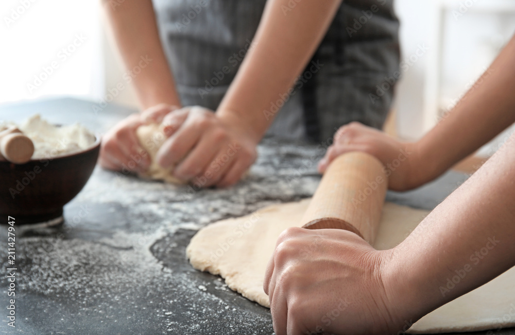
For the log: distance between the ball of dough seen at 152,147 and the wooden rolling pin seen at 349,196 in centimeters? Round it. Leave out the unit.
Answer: 39
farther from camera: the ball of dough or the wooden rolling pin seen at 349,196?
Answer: ball of dough
